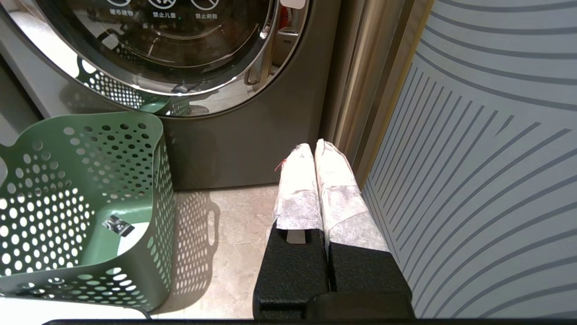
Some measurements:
the basket at (90, 180) vs the surface at (194, 30) nearer camera: surface at (194, 30)
the surface at (167, 144) distance to camera (centimetres): 74.6
depth at the surface at (103, 224) (centimetres): 79.3
the surface at (217, 95) depth from viewpoint (centimetres): 64.4
the surface at (14, 100) z-depth (centimetres): 65.8
estimated depth of the surface at (58, 175) (centimetres): 66.9
the surface at (345, 20) depth (from camera) (centimetres): 60.7
